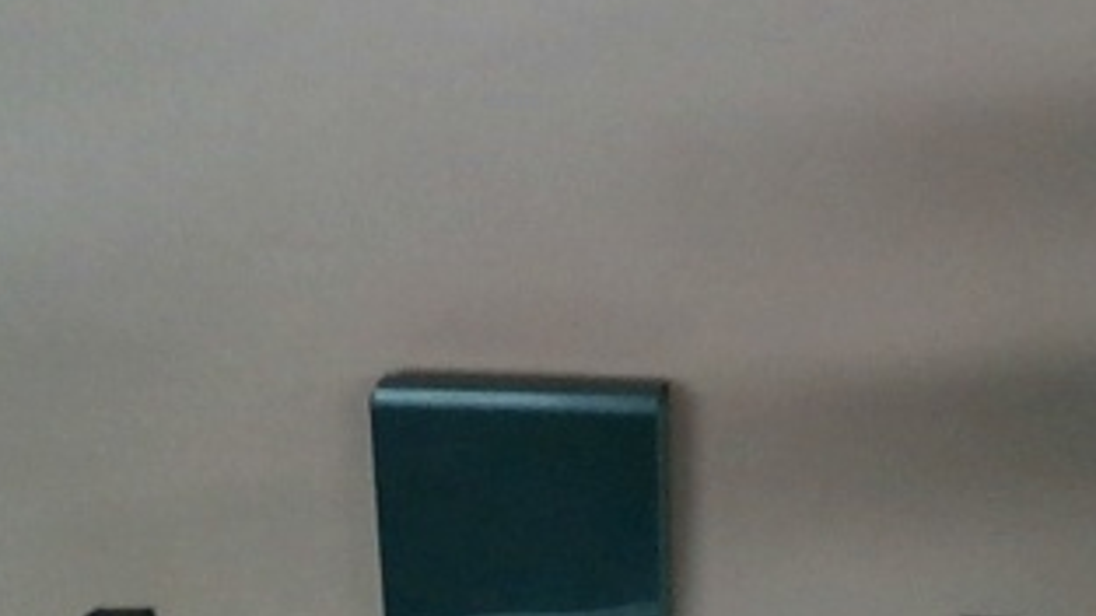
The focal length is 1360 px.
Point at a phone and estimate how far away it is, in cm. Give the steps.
Pixel: (523, 544)
Edge pixels: (379, 544), (670, 544)
Apparent span = 670 - 379 = 291 px
Actual span ≈ 7.2 cm
Distance from the camera = focal length · actual span / apparent span = 1360 · 7.2 / 291 = 33.6 cm
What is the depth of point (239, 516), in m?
0.35
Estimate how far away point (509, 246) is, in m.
0.33
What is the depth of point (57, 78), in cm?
33.8
